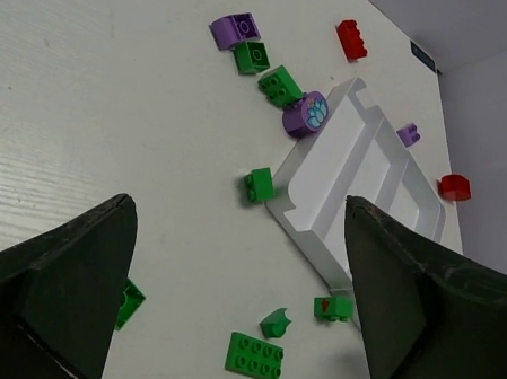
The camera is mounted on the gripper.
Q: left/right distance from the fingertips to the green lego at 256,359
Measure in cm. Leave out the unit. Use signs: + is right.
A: 0.7
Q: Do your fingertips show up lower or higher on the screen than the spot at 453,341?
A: higher
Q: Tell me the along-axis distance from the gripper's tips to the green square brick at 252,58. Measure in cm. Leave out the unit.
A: 32.7
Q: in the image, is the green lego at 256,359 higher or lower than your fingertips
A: lower
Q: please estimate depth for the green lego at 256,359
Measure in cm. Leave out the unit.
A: 41.9
